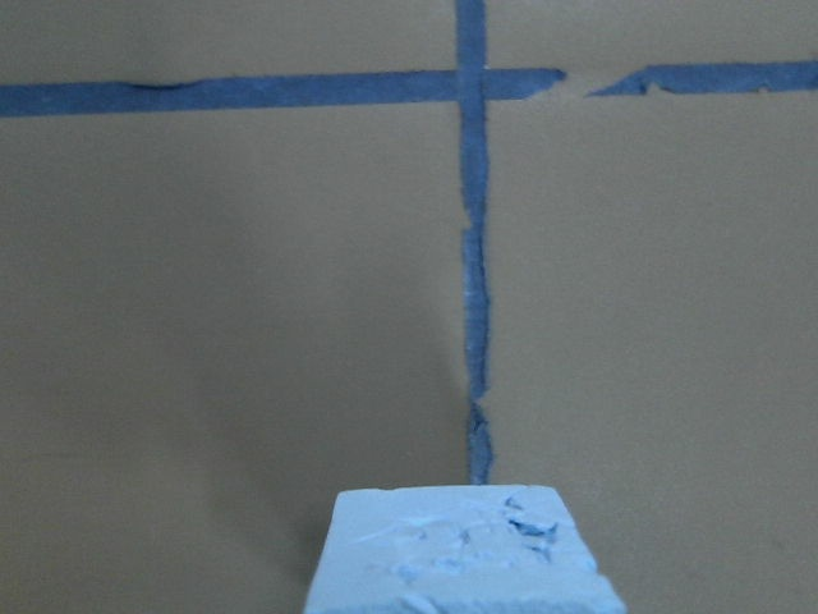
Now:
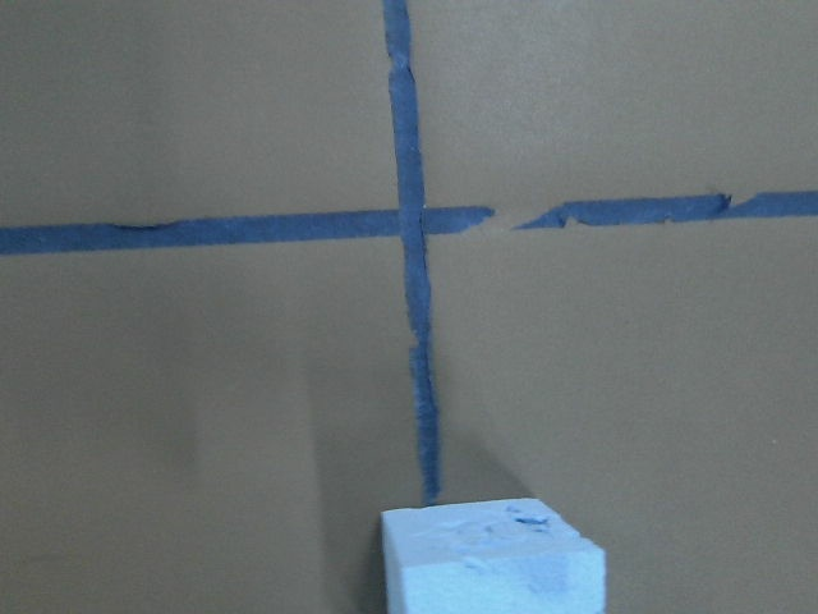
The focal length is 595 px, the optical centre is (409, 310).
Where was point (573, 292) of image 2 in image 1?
[652, 171]
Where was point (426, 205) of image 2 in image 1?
[487, 65]
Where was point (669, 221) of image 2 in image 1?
[764, 91]
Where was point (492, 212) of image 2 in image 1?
[564, 76]
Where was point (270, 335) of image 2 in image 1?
[308, 214]
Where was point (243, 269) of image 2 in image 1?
[277, 137]
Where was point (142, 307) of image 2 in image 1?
[163, 180]
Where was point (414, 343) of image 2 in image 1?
[468, 224]
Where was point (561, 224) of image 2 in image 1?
[642, 91]
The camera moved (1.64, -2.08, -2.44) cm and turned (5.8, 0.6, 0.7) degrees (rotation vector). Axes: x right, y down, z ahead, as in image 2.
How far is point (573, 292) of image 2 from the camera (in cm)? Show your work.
Same point in image 1: (652, 171)
Lens distortion: small
Without the rotation = (652, 171) rotated by (-5.8, -0.6, -0.7) degrees = (639, 231)
Shift in x = 639 - 573 = 66 px
Pixels from centre = 639 - 409 = 230 px
Depth = (focal length * move right - pixels from centre * move ahead) / shift = (595 * 1.64 - 230 * (-2.44)) / 66 = (975.8 - (-561.2)) / 66 = 1537 / 66 = 23.3 cm
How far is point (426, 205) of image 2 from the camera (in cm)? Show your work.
Same point in image 1: (487, 65)
Lens distortion: small
Without the rotation = (487, 65) rotated by (-5.8, -0.6, -0.7) degrees = (476, 132)
Shift in y = 132 - 205 = -73 px
Pixels from centre = 132 - 310 = -178 px
Depth = (focal length * move down - pixels from centre * move ahead) / shift = (595 * (-2.08) - (-178) * (-2.44)) / (-73) = (-1237.6 - 434.32) / (-73) = -1671.92 / (-73) = 22.9 cm
